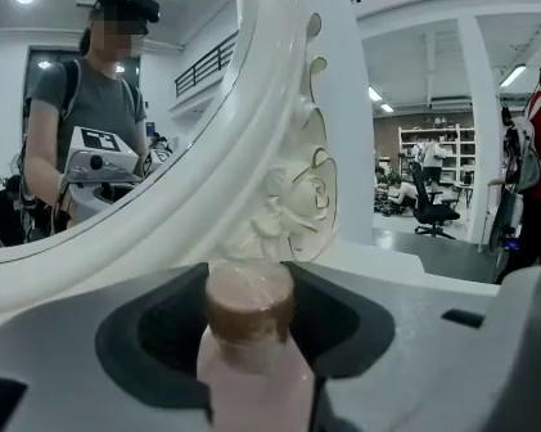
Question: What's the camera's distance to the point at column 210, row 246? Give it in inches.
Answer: 4.7 inches

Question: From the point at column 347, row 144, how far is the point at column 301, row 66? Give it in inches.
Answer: 9.4 inches

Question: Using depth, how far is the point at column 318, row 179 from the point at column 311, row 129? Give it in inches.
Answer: 2.2 inches

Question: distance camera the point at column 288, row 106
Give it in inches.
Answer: 5.9 inches

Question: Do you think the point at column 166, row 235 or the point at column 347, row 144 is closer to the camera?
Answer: The point at column 166, row 235

